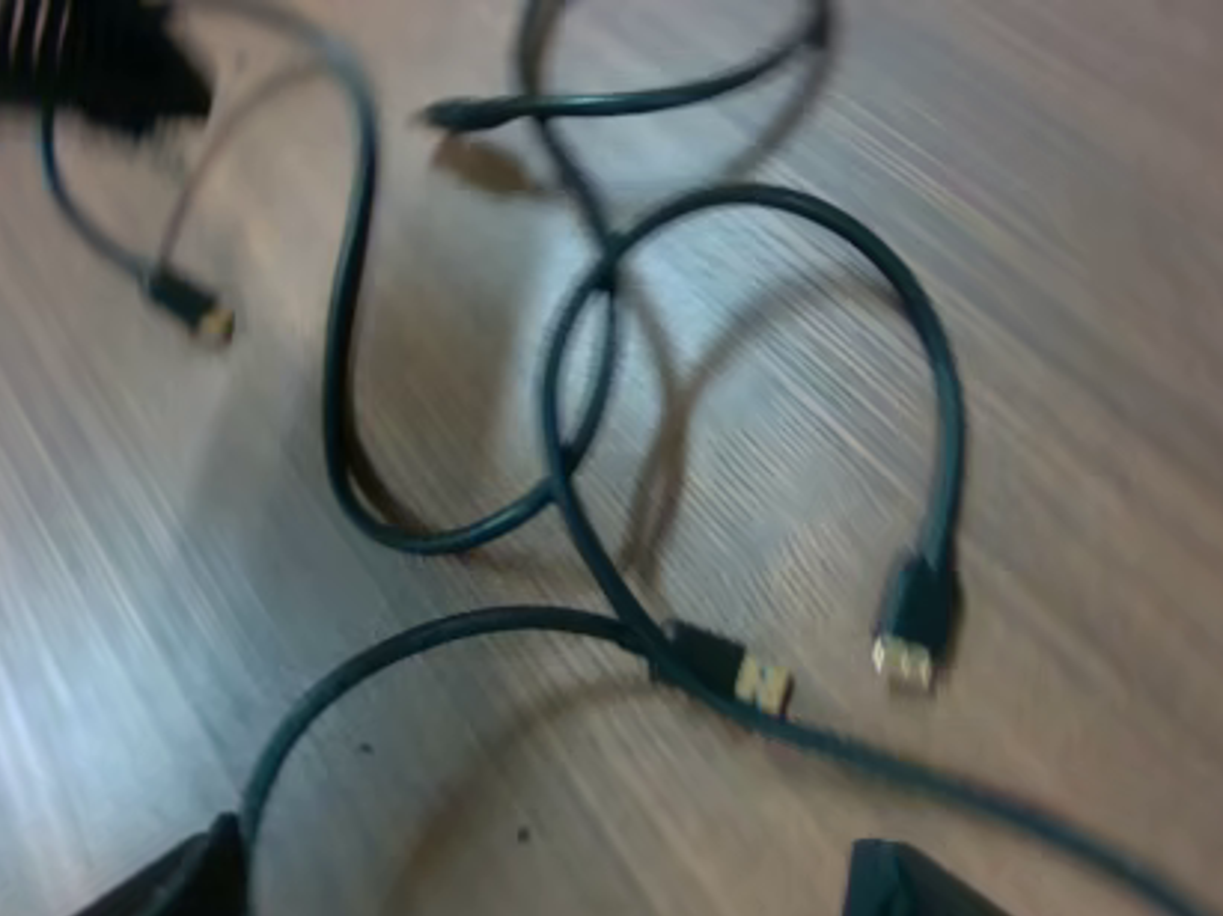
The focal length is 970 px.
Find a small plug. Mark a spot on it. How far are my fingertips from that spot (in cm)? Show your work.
Where the fingertips would meet: pixel (553, 887), depth ~ 9.5 cm
Small plug: pixel (917, 614), depth ~ 21.8 cm
Forward = object depth - fingertip depth = 21.8 - 9.5 = 12.3 cm
Right of the fingertips ~ 8.2 cm
Down from the fingertips ~ -1.6 cm
Total distance = sqrt(forward**2 + right**2 + down**2) = sqrt(12.3**2 + 8.2**2 + (-1.6)**2) = 14.9 cm
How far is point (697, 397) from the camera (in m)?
0.26
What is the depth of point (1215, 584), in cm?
20.6
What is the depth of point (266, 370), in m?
0.30
